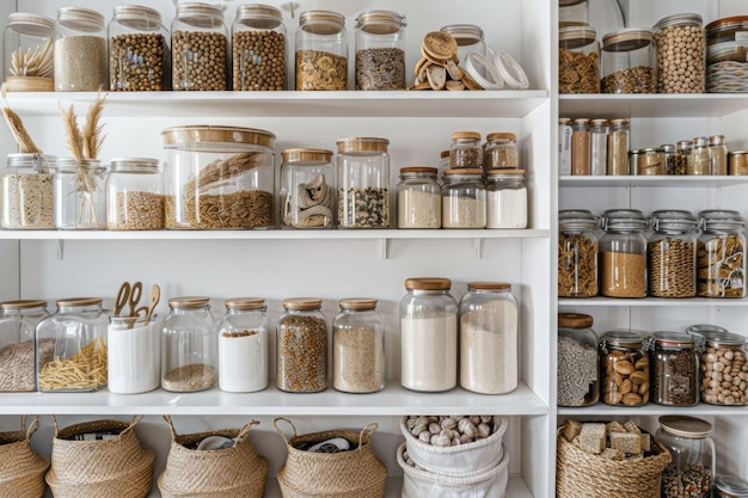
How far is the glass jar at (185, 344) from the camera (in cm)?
165.5
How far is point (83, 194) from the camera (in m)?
1.584
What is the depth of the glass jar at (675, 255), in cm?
157.8
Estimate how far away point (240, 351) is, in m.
1.625
